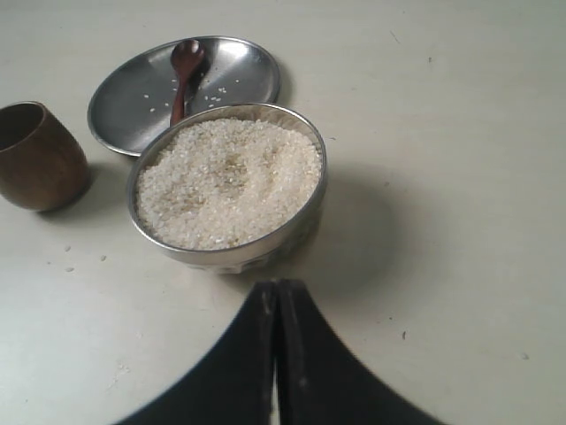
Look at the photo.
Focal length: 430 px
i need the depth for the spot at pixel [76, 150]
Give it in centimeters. 38.0 centimeters
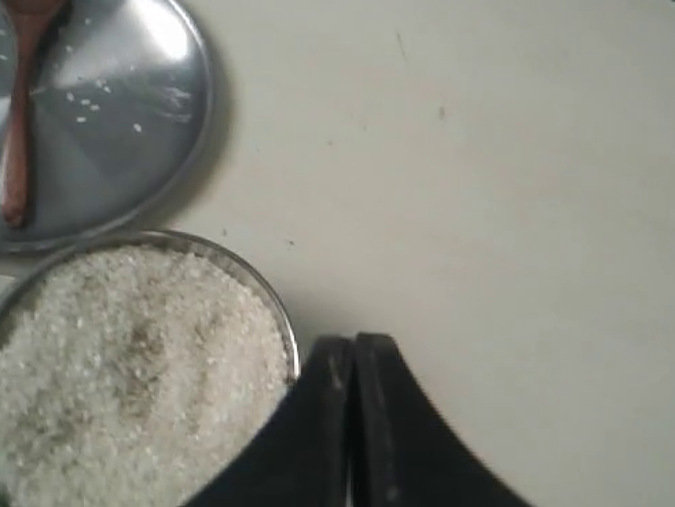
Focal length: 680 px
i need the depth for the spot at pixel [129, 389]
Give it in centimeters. 31.1 centimeters
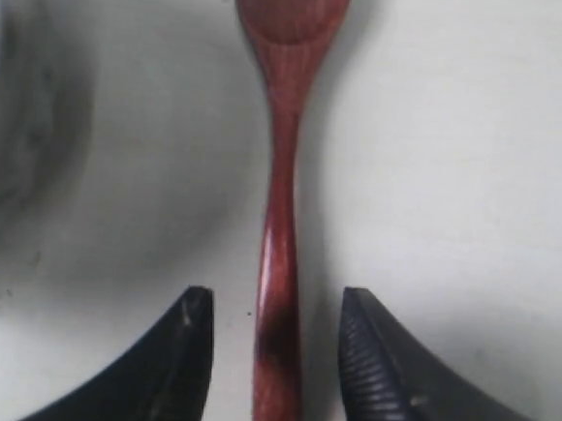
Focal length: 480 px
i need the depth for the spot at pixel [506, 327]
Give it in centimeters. 15.0 centimeters
